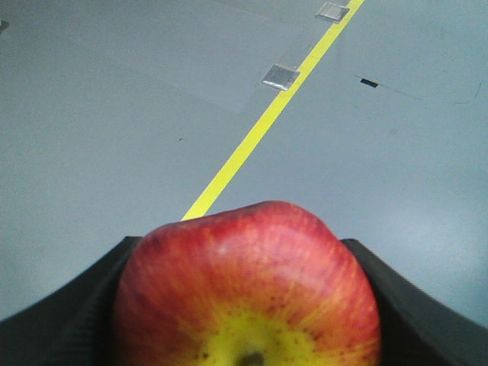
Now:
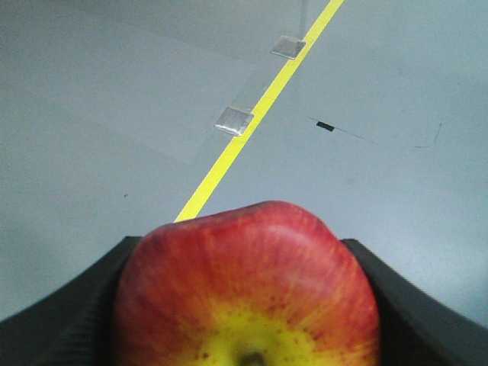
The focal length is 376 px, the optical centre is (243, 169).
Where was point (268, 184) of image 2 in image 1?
[314, 132]
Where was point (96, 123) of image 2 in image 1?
[150, 76]
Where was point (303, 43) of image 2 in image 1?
[347, 9]
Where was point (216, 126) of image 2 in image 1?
[264, 81]
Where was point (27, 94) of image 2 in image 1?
[85, 49]
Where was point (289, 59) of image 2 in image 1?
[333, 22]
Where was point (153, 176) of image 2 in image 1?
[205, 123]
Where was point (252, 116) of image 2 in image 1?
[298, 73]
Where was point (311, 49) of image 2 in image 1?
[355, 15]
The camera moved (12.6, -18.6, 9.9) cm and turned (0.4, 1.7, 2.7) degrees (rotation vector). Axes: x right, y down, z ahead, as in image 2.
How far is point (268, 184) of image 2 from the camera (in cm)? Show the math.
Match in image 1: (314, 132)
Lens distortion: small
Without the rotation = (314, 132) rotated by (-0.4, -1.7, -2.7) degrees = (301, 132)
Disparity in y = 132 − 184 = -52 px
Pixels from centre = 132 − 169 = -37 px
Depth = (focal length × move down − pixels from centre × move ahead) / disparity = (376 × (-18.6) − (-37) × 9.9) / (-52) = (-6993.6 − (-366.3)) / (-52) = -6627.3 / (-52) = 127.4 cm
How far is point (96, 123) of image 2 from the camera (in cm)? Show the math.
Match in image 1: (150, 76)
Lens distortion: small
Without the rotation = (150, 76) rotated by (-0.4, -1.7, -2.7) degrees = (134, 83)
Disparity in y = 83 − 123 = -40 px
Pixels from centre = 83 − 169 = -86 px
Depth = (focal length × move down − pixels from centre × move ahead) / disparity = (376 × (-18.6) − (-86) × 9.9) / (-40) = (-6993.6 − (-851.4)) / (-40) = -6142.2 / (-40) = 153.6 cm
